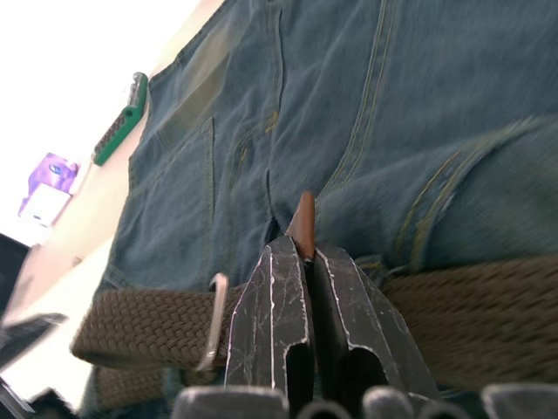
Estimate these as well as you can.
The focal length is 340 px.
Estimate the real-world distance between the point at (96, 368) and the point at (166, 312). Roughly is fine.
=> Approximately 8 cm
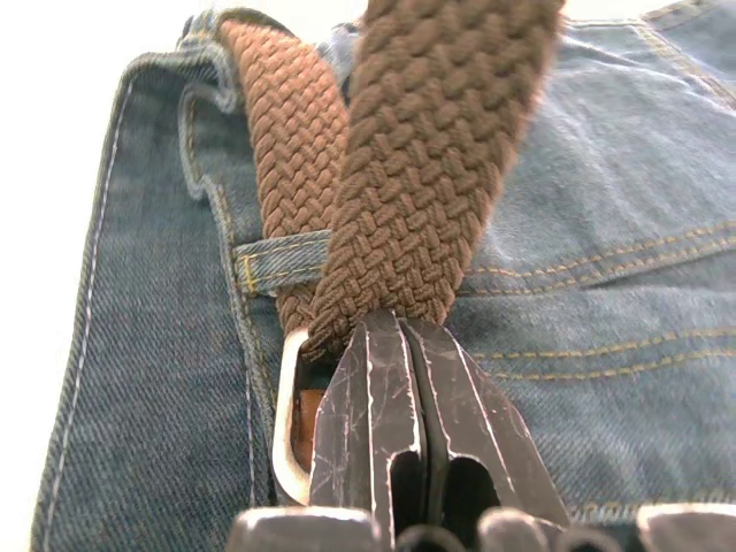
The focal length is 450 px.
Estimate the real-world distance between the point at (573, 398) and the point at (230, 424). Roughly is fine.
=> Approximately 8 cm
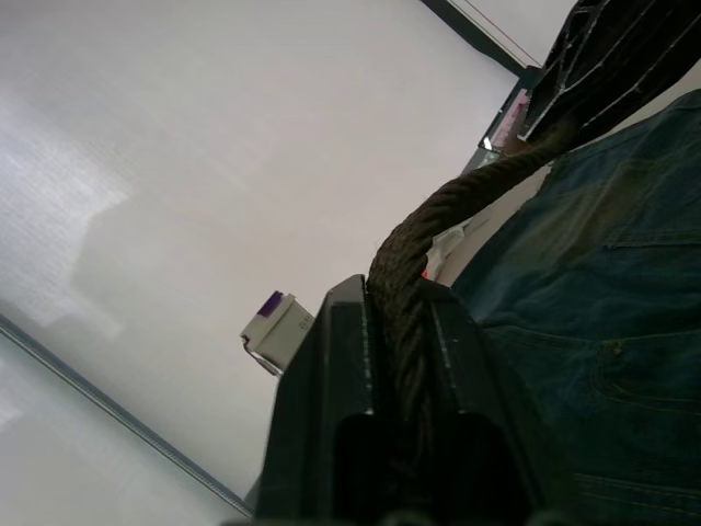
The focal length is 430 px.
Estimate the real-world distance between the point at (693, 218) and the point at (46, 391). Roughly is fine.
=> Approximately 86 cm
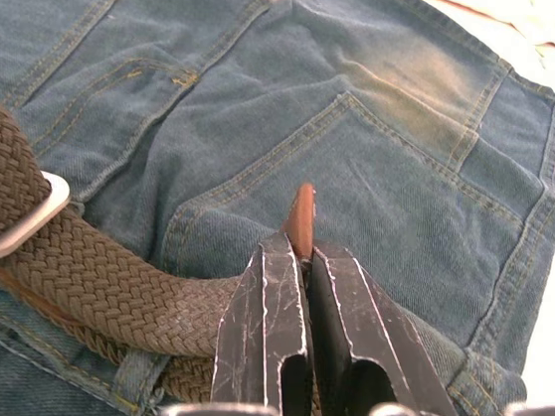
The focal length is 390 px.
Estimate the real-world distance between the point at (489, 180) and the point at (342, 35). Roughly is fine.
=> Approximately 17 cm
